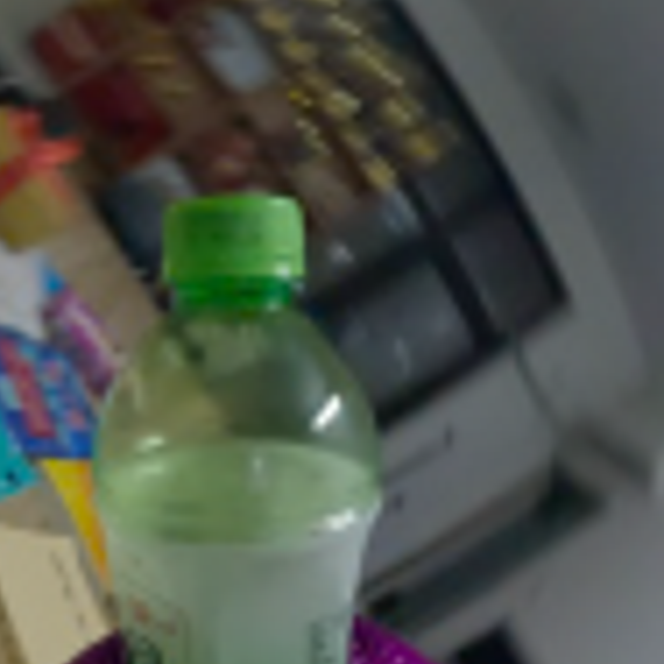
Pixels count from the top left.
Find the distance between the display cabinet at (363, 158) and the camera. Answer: 327.4 centimetres
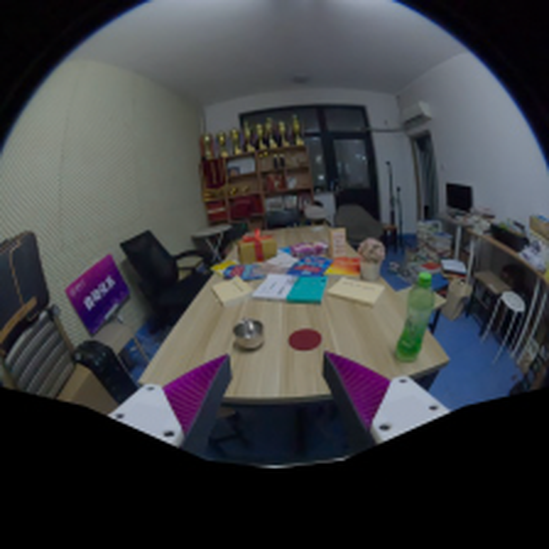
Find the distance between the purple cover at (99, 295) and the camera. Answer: 113.8 centimetres
